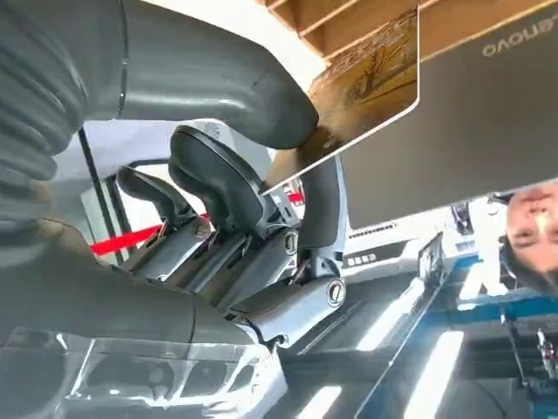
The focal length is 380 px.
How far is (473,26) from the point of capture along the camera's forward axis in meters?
0.206

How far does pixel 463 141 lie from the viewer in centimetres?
29.9

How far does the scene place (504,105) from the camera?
284mm

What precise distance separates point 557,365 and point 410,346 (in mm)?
1678

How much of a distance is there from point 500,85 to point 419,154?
83 millimetres

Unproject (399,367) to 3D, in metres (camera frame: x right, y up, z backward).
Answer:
(1.035, -1.355, -3.121)

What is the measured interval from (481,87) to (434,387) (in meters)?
2.909

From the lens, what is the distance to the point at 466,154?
0.971ft

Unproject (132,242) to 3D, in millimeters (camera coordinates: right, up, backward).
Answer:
(-497, -112, -1335)

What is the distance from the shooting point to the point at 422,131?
32.3 centimetres

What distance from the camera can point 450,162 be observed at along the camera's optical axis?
303 millimetres

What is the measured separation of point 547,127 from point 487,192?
0.063 m

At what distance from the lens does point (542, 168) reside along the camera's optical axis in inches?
10.20

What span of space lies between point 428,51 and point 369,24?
0.041 meters

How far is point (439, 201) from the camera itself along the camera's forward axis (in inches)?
11.92

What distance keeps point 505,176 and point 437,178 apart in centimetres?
5.2

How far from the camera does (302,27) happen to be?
211mm

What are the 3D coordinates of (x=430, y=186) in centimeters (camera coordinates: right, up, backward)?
(12.9, 2.0, -31.0)
